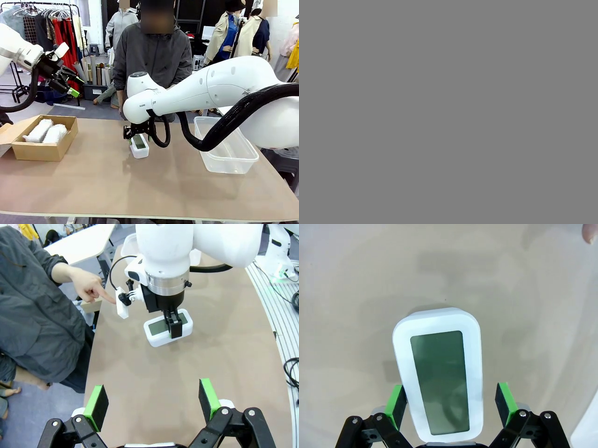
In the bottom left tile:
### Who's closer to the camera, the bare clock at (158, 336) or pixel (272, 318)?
The bare clock at (158, 336) is closest.

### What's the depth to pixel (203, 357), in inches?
18.1 in, roughly.

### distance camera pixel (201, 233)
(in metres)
That's 0.207 m.

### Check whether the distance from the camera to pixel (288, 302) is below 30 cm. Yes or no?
no

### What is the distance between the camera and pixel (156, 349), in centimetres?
I'd say 50.2 cm.

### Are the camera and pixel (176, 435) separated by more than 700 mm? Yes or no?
no

